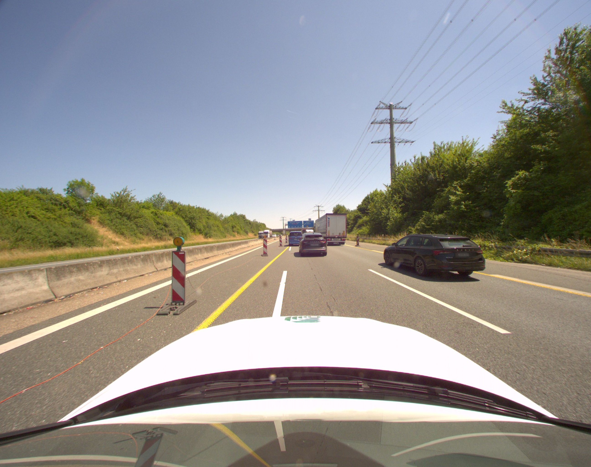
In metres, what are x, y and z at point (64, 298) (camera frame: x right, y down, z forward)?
(-5.86, 1.63, 5.50)

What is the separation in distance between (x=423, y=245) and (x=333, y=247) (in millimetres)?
16426

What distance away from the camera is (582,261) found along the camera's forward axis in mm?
8686

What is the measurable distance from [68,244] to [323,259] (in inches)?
1213

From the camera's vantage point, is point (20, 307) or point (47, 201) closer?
point (20, 307)

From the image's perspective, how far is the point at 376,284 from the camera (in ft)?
21.4

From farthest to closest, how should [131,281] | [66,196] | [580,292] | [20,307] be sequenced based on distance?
[66,196], [131,281], [580,292], [20,307]

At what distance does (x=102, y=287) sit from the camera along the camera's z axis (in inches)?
259

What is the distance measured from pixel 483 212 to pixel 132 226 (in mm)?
50241

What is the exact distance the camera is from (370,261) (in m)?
12.0

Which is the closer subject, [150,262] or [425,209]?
[150,262]

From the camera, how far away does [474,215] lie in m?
18.8

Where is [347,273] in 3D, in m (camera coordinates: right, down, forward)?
(1.78, 1.54, 8.25)

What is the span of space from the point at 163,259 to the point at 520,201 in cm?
2110

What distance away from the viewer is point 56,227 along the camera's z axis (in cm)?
2556

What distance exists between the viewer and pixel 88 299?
5297mm

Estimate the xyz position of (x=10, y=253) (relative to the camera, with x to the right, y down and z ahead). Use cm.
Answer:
(-2690, 198, 2057)

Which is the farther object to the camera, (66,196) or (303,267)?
(66,196)

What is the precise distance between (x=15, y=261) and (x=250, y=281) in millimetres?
24578

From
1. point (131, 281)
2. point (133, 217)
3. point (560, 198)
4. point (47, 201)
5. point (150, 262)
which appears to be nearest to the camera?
point (131, 281)

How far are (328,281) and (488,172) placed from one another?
2128 cm

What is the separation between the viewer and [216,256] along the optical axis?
16.1m

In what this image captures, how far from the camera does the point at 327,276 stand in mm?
7985
